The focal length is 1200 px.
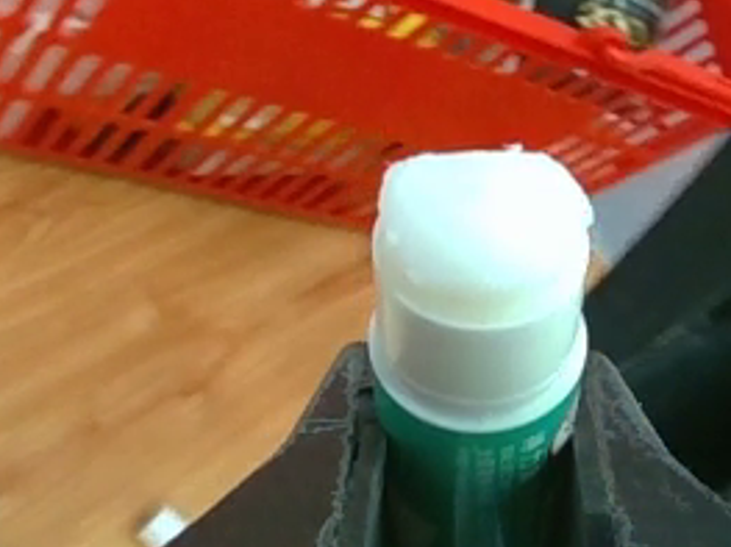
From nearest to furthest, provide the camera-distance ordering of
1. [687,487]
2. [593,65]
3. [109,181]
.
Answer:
1. [687,487]
2. [593,65]
3. [109,181]

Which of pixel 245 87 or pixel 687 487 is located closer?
pixel 687 487

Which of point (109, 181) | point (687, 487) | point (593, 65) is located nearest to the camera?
point (687, 487)

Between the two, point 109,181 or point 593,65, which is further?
point 109,181

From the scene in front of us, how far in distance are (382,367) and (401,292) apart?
1.4 cm

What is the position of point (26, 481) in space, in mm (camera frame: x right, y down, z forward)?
(-149, 92, 556)

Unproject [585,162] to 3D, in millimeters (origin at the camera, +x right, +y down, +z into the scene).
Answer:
(124, -63, 666)

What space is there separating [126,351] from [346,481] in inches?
20.74

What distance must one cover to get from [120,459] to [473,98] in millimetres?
243

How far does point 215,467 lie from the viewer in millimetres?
614

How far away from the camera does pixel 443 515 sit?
11.2 cm

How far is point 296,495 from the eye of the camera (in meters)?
0.097

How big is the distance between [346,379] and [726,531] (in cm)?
5.1

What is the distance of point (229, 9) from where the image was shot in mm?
513

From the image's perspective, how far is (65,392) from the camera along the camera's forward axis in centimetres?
58.6

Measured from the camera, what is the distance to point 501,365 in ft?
0.312

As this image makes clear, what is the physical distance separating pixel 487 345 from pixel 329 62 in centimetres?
47.4

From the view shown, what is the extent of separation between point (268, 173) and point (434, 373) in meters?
0.573

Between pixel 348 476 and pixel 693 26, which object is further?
pixel 693 26

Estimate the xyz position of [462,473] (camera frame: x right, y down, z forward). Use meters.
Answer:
(0.009, 0.018, 0.106)

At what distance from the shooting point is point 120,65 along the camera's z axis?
1.819 feet

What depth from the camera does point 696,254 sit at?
0.155 metres

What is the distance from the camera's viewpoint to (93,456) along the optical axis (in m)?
0.579
